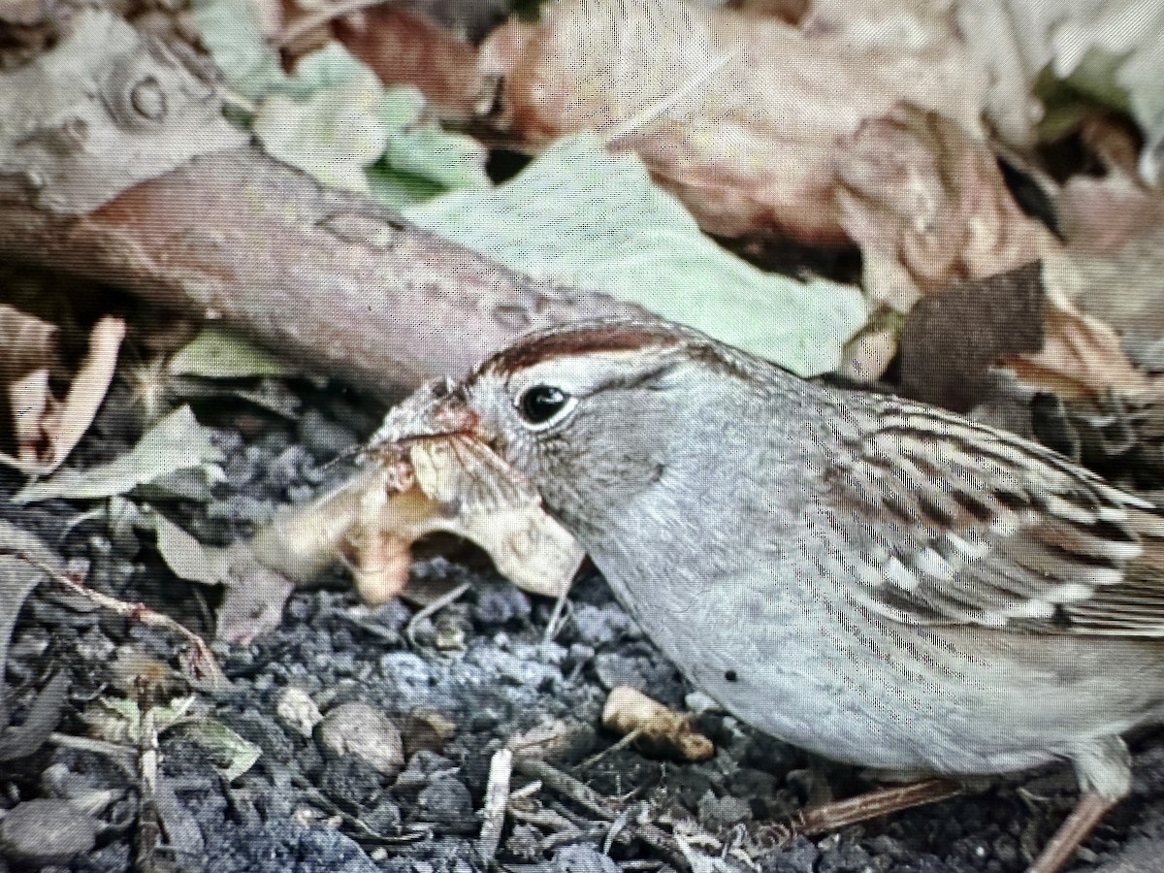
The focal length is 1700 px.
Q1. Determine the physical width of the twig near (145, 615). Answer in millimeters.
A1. 2 millimeters.

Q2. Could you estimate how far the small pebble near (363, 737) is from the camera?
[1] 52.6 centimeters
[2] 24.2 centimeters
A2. 2

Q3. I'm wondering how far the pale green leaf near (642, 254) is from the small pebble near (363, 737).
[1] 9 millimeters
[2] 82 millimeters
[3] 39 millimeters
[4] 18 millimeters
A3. 2

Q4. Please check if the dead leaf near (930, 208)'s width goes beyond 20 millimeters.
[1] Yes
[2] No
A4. 1

